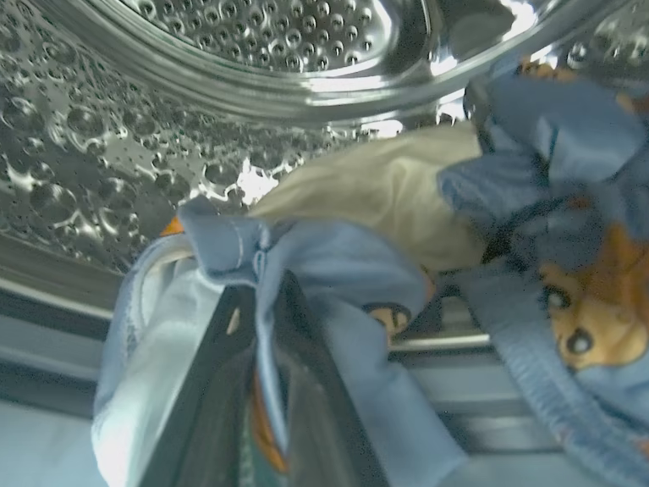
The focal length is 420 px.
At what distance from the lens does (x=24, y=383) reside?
0.123 metres

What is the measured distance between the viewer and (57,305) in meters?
0.141

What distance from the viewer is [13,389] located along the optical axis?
4.74 inches

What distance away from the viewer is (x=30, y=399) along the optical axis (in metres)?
0.122
